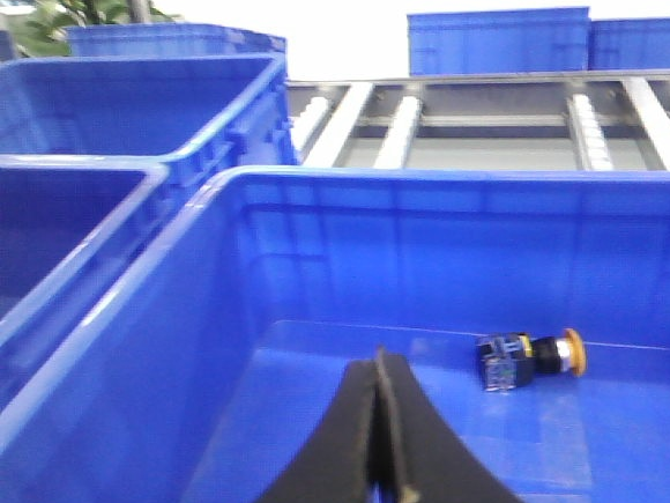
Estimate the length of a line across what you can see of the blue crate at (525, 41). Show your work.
Actual size ≈ 34.6 cm
Opposite edges: (409, 46), (587, 38)
Size in the image = √((587 - 409)² + (46 - 38)²) = 178 px
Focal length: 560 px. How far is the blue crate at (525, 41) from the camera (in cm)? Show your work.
Distance = focal length · actual size / size in the image = 560 · 34.6 / 178 = 108.9 cm
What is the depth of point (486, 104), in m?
1.01
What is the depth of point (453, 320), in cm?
48.6
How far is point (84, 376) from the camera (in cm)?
29.8
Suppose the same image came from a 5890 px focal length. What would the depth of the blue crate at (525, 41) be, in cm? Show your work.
Distance = focal length · actual size / size in the image = 5890 · 34.6 / 178 = 1144.9 cm
